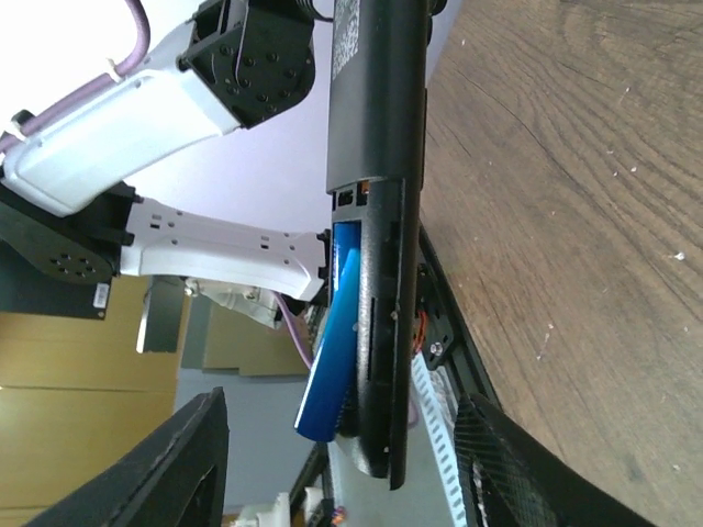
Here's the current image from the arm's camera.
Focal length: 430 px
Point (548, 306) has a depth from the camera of 342 mm.
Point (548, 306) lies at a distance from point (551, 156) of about 127 mm.
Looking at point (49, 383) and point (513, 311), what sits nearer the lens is point (513, 311).
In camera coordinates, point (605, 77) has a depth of 316 mm.
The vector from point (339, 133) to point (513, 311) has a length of 328 mm.
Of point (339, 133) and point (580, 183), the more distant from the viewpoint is point (580, 183).
